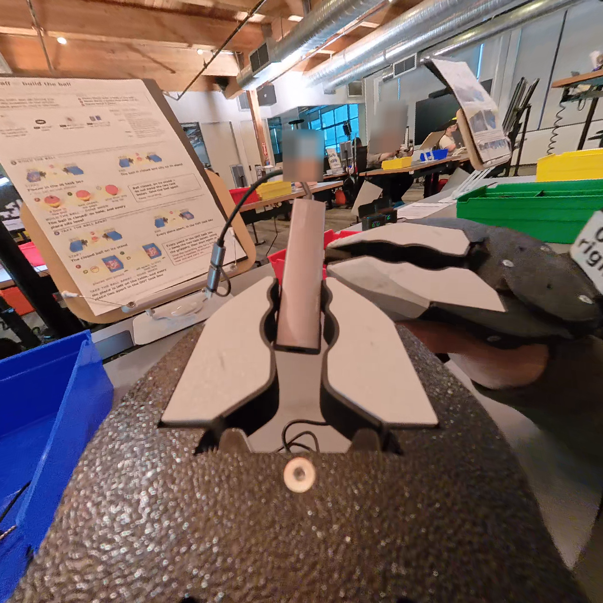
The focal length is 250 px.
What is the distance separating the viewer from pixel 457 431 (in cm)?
6.0

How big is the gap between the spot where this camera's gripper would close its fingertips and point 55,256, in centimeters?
46.8

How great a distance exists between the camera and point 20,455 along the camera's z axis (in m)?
0.32

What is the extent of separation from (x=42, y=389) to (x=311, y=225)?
0.46 m

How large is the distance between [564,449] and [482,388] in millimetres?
125

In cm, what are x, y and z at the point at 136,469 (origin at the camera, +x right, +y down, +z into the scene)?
(-3.5, 3.5, 5.3)

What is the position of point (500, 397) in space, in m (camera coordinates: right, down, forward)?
(0.147, 0.071, 0.186)

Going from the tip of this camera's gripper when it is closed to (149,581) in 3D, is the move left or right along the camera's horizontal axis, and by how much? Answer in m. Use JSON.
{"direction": "left", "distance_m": 0.022}

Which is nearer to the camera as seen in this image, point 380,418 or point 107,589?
point 107,589

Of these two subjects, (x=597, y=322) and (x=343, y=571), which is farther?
(x=597, y=322)

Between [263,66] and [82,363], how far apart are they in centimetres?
608.8

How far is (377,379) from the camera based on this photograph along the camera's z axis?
0.07 m

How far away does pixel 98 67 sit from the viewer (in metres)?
4.68

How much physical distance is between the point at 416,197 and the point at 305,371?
5.47 m

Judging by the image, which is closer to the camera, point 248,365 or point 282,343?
point 248,365

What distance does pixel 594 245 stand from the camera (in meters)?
0.14

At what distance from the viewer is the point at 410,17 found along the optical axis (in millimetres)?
4485

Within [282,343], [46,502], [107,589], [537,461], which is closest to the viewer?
[107,589]

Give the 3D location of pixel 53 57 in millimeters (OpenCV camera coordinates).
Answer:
(-4191, -4122, 4281)

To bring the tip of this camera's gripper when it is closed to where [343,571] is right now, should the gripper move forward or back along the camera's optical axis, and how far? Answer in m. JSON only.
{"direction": "back", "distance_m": 0.105}

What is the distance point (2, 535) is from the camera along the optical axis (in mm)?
230

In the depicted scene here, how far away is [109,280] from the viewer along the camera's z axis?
421 millimetres

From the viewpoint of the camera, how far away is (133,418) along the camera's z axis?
0.06 m

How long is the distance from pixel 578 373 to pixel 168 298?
0.52 m

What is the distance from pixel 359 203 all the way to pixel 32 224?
11.763 feet

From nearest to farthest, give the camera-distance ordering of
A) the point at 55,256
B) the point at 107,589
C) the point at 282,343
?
the point at 107,589, the point at 282,343, the point at 55,256

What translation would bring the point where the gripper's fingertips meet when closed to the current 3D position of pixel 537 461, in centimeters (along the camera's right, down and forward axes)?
(20.9, 15.2, 8.1)
